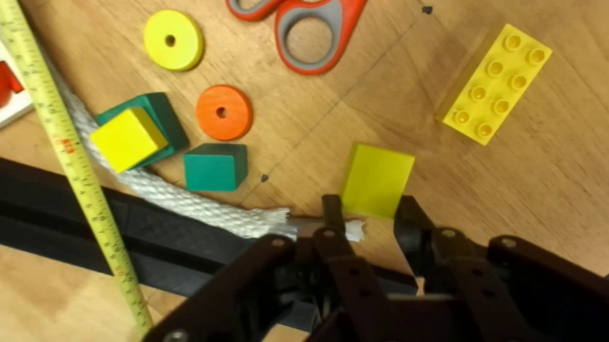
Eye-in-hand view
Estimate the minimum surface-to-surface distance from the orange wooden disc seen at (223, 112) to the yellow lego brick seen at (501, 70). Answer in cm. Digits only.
12.0
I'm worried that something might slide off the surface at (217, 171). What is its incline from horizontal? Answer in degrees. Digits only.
0
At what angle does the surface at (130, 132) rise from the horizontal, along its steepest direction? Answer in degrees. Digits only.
1
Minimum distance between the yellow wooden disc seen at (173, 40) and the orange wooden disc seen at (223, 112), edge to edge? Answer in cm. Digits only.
1.7
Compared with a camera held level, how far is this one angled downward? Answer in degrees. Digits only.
74
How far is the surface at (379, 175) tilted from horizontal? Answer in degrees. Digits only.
4
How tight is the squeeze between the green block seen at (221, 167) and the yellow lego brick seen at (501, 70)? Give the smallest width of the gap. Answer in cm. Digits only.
12.6
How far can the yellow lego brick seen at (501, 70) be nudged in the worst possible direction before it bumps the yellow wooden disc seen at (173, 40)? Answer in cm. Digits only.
15.5
